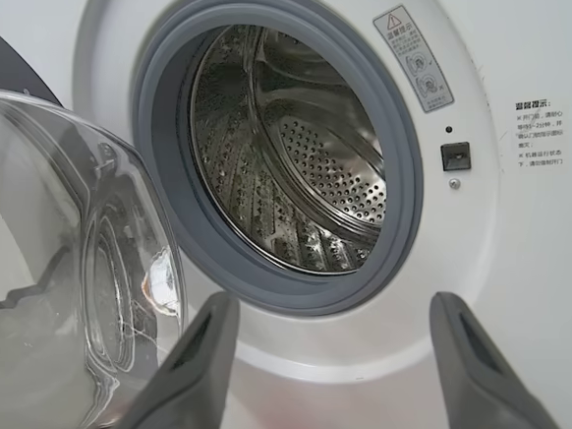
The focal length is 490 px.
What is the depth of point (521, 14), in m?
0.299
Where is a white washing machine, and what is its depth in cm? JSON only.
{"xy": [313, 30], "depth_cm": 38.2}
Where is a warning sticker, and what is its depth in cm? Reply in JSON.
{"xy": [395, 25], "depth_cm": 35.4}
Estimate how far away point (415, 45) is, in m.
0.354
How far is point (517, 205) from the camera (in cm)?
35.5
